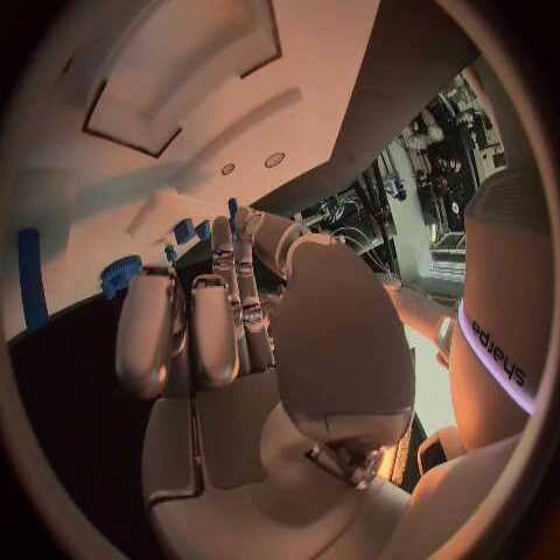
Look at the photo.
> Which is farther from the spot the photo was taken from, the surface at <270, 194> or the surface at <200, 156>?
The surface at <270, 194> is more distant.
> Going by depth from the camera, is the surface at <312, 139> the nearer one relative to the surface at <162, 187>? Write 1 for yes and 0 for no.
0
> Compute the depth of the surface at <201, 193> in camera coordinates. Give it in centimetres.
Approximately 13.0 centimeters.
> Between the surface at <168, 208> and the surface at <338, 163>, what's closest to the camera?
The surface at <168, 208>, by the look of it.
